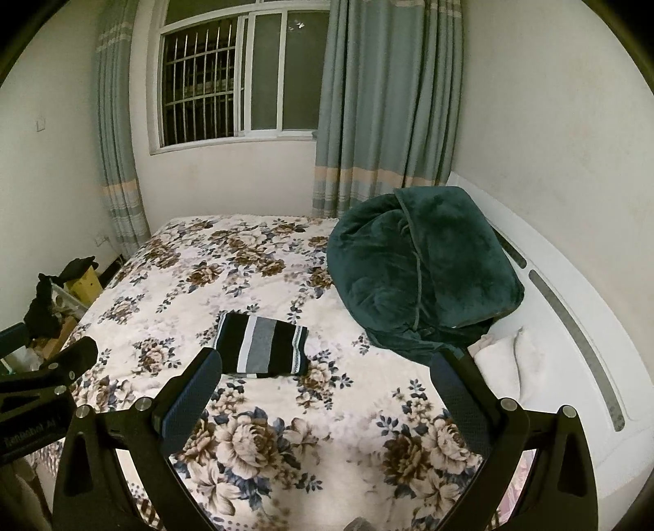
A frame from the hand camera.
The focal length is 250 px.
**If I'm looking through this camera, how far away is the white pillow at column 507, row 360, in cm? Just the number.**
61.7

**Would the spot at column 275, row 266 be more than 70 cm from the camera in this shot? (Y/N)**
Y

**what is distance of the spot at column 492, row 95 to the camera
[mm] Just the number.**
828

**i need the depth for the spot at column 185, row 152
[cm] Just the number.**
146.6

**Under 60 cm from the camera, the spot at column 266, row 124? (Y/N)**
N

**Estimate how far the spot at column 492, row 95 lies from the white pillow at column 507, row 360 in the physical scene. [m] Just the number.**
1.243

